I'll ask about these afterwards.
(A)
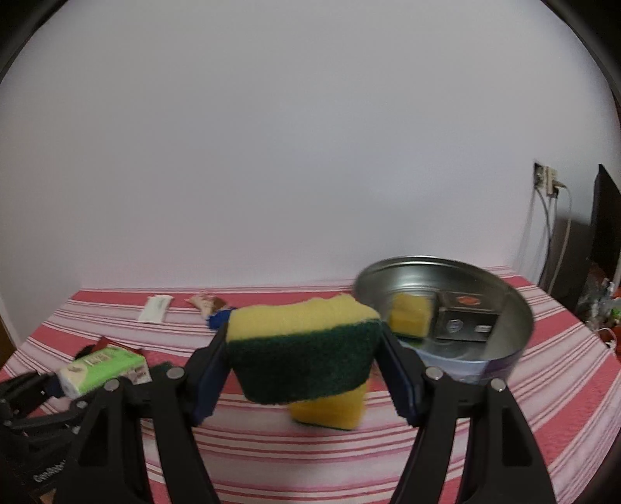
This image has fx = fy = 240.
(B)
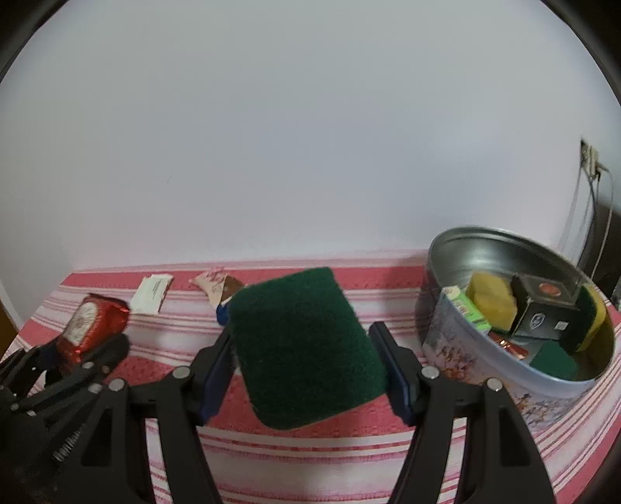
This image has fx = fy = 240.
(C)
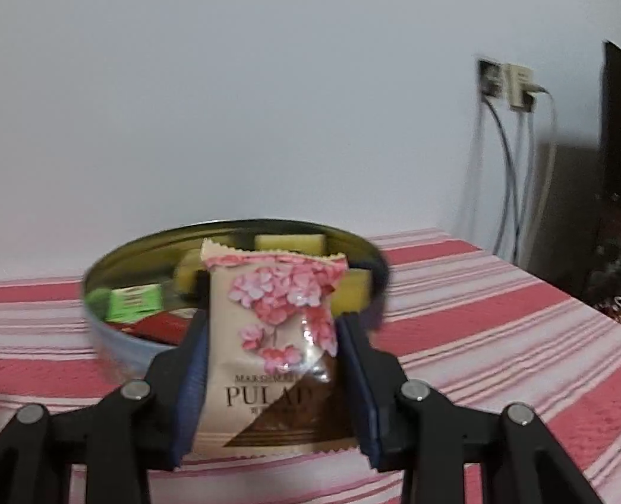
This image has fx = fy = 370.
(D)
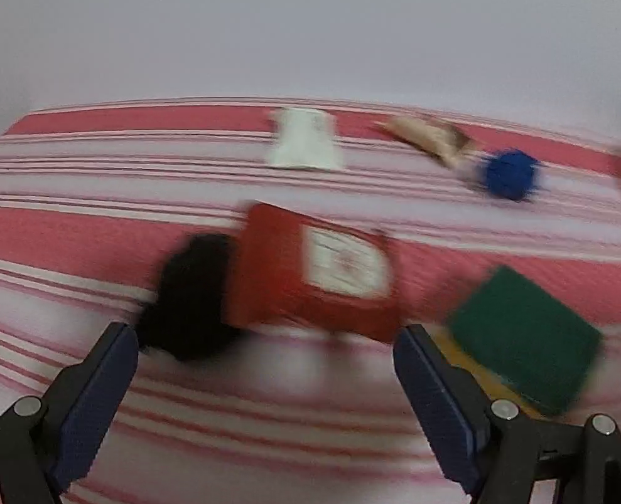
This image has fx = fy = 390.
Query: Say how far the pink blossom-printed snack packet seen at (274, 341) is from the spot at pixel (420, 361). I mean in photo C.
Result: ~21.0 cm
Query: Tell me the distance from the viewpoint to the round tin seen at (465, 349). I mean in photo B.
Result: ~12.9 cm
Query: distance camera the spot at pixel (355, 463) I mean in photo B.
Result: ~11.1 cm
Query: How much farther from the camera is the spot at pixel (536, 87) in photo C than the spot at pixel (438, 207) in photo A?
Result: 14.9 cm
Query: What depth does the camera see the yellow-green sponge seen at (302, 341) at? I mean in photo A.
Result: ~9.1 cm
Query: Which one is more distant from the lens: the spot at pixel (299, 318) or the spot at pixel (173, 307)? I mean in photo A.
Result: the spot at pixel (173, 307)
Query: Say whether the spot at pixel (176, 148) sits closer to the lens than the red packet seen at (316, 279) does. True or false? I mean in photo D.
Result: false
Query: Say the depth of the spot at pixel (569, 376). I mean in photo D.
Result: ~12.2 cm
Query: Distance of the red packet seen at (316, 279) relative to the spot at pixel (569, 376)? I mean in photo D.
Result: ~11.1 cm
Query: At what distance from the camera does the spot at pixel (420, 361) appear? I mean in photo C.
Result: ~27.4 cm
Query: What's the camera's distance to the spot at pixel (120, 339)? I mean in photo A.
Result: ~27.8 cm
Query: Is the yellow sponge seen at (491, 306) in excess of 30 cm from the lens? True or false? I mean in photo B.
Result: false
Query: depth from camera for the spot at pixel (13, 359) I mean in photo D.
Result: ~14.3 cm
